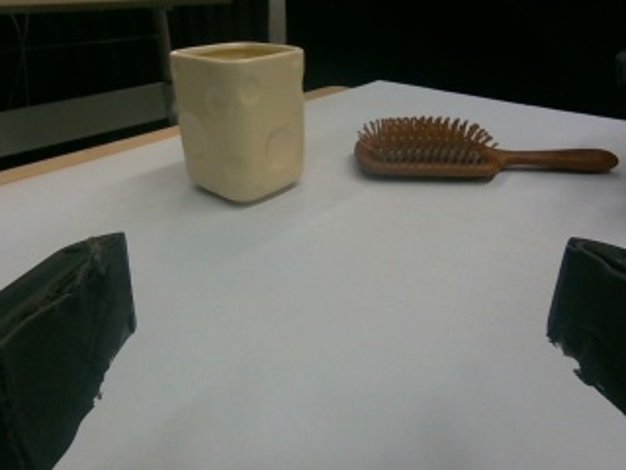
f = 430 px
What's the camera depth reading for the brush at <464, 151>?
roughly 37.8 centimetres
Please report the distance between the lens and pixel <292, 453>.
roughly 16.4 centimetres
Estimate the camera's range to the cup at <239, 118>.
roughly 29.8 centimetres
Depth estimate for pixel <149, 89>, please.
roughly 174.0 centimetres
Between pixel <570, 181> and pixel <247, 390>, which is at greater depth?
pixel <570, 181>
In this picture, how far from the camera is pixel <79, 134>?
roughly 163.1 centimetres
